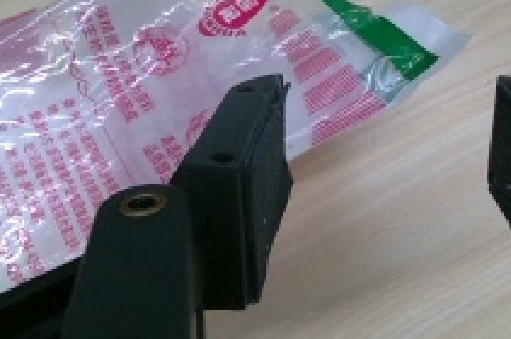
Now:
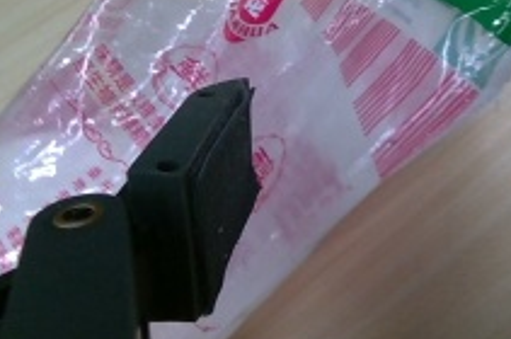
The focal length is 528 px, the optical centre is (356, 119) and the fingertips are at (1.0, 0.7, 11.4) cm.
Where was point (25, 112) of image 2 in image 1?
[20, 37]
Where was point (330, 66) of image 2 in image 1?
[285, 68]
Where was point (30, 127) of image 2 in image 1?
[22, 50]
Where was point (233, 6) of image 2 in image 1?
[209, 9]
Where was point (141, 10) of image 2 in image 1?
out of view
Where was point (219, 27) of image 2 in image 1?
[194, 22]
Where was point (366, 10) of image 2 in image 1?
[317, 39]
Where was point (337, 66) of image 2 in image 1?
[291, 70]
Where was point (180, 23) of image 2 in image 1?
[165, 10]
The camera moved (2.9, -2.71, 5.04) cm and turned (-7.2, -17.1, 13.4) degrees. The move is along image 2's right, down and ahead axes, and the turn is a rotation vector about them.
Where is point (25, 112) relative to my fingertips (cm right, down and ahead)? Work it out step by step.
In image 1: (20, 37)
Lens distortion: small
Without the rotation = (20, 37) rotated by (7.2, 17.1, -13.4) degrees = (191, 38)
Parallax in x = 191 - 25 = 166 px
Pixels from centre = 191 - 356 = -165 px
Depth = (focal length × move right - pixels from centre × move ahead) / parallax = (528 × 2.9 - (-165) × 5.04) / 166 = (1531.2 - (-831.6)) / 166 = 2362.8 / 166 = 14.2 cm
Right of the camera = (x - centre x) × depth / focal length = (25 - 356) × 14.2 / 528 = -8.9 cm
Down from the camera = (y - centre y) × depth / focal length = (112 - 119) × 14.2 / 528 = -0.2 cm
From the fingertips = (right, down, depth) - fingertips = (-8.9, -0.2, 14.2) - (1.0, 0.7, 11.4) = (-9.9, -0.9, 2.8) cm
Between the fingers? no
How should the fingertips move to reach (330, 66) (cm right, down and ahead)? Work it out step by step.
In image 1: (285, 68)
Lens distortion: small
Without the rotation = (285, 68) rotated by (7.2, 17.1, -13.4) degrees = (425, 0)
Parallax in x = 425 - 330 = 95 px
Pixels from centre = 425 - 356 = 69 px
Depth = (focal length × move right - pixels from centre × move ahead) / parallax = (528 × 2.9 - 69 × 5.04) / 95 = (1531.2 - 347.76) / 95 = 1183.44 / 95 = 12.5 cm
Right of the camera = (x - centre x) × depth / focal length = (330 - 356) × 12.5 / 528 = -0.6 cm
Down from the camera = (y - centre y) × depth / focal length = (66 - 119) × 12.5 / 528 = -1.3 cm
From the fingertips = (right, down, depth) - fingertips = (-0.6, -1.3, 12.5) - (1.0, 0.7, 11.4) = (-1.6, -2.0, 1.1) cm
Between the fingers? no
